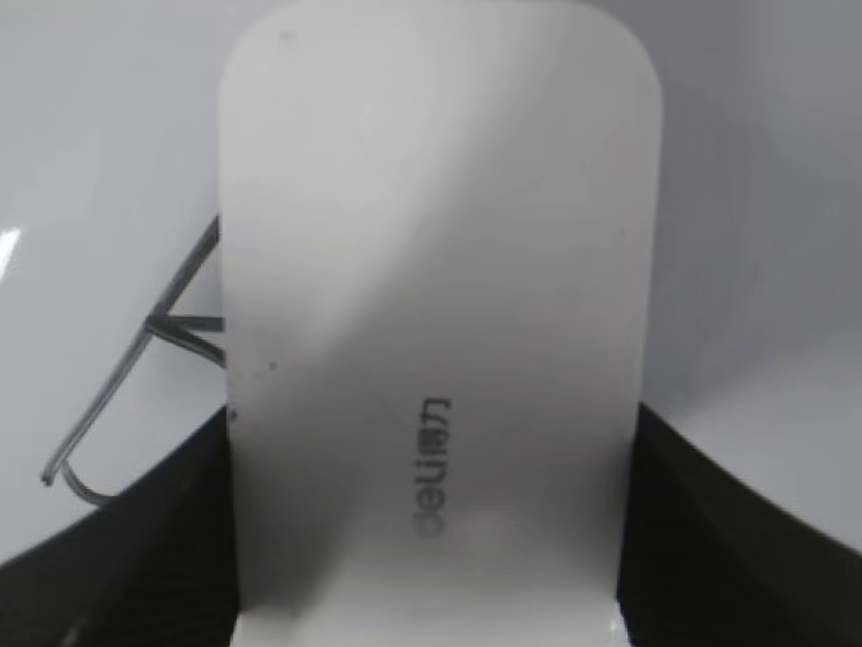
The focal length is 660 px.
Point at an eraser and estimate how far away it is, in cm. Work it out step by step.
Position in the image: (438, 309)
Opposite edges: (225, 323), (645, 323)
Size in the image = 645 - 225 = 420 px
Real size ≈ 6.2 cm
Distance from the camera = focal length · real size / size in the image = 660 · 6.2 / 420 = 9.7 cm
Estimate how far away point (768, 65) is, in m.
0.122
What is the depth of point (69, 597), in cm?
6.4
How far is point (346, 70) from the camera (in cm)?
9.2
